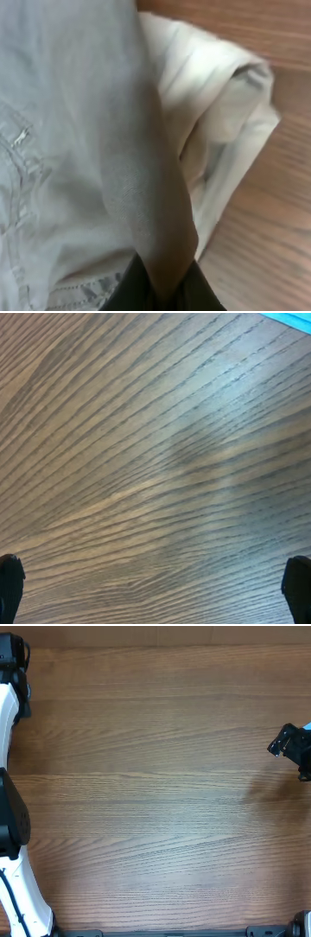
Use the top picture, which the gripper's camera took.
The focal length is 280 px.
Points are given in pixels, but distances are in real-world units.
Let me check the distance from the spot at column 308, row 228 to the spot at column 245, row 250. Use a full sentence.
The 3D distance between the spot at column 308, row 228 and the spot at column 245, row 250 comes to 4.6 centimeters.

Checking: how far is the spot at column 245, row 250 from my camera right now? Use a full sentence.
The z-distance from the camera to the spot at column 245, row 250 is 19.8 centimeters.

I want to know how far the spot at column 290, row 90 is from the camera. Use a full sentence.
The range from the camera to the spot at column 290, row 90 is 18.7 centimeters.

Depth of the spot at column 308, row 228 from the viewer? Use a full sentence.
The distance from the camera to the spot at column 308, row 228 is 18.0 centimeters.

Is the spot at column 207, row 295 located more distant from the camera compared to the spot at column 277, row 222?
No.

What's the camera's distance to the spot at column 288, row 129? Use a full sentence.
The range from the camera to the spot at column 288, row 129 is 18.7 centimeters.

